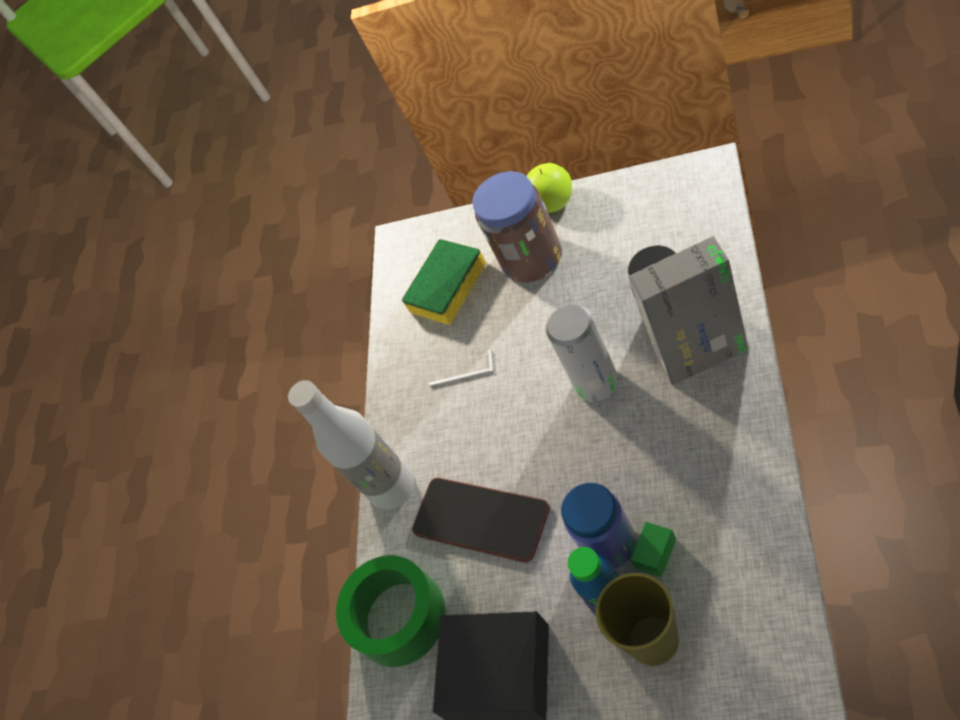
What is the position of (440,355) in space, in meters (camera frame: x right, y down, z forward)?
(-0.050, -0.006, 1.303)

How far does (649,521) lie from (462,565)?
213 mm

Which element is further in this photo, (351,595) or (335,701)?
(335,701)

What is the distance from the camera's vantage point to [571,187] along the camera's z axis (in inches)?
52.64

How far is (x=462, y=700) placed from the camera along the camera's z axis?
1015 millimetres

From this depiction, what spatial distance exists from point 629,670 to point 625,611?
0.062m

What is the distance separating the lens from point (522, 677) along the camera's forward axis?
39.67 inches

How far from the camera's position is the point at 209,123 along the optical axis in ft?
10.030

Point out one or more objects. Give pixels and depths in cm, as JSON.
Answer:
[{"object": "block", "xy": [653, 549], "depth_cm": 105.2}, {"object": "jar", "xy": [598, 522], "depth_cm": 100.6}]

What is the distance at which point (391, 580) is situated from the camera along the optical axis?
114.4 centimetres

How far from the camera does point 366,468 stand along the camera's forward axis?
1.128 m

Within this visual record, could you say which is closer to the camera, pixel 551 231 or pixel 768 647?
pixel 768 647

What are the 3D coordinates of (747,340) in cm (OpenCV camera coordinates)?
(30.4, -2.2, 117.1)

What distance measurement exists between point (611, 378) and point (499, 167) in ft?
2.500

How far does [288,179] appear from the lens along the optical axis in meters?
2.813

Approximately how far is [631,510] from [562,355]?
18.3cm

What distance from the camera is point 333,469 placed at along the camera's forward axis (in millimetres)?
2269

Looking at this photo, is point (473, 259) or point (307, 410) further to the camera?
point (473, 259)
